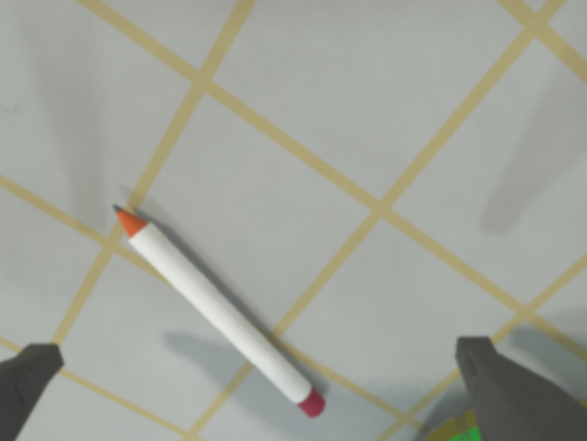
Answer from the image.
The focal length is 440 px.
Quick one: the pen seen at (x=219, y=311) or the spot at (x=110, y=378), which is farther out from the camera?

The spot at (x=110, y=378)

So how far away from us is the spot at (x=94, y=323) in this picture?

Approximately 0.145 metres

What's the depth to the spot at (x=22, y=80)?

Approximately 0.117 metres

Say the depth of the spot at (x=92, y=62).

Approximately 0.113 metres

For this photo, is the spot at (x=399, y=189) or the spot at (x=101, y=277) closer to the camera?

The spot at (x=399, y=189)

